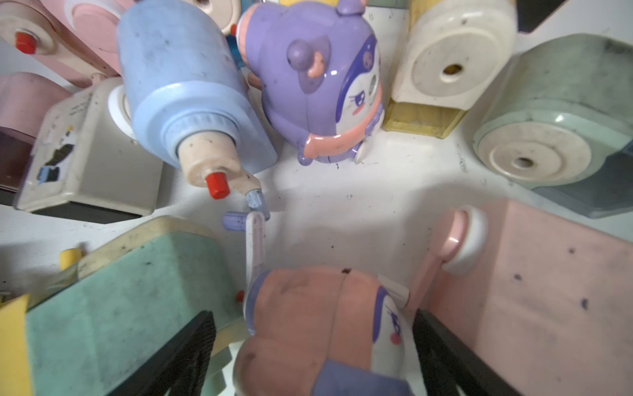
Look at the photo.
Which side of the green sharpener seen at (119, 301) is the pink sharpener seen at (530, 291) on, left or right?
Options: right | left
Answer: right
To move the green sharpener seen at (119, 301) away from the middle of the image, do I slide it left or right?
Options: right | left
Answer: left
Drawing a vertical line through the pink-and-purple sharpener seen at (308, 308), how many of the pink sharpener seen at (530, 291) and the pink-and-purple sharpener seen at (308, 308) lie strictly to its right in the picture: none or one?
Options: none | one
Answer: one
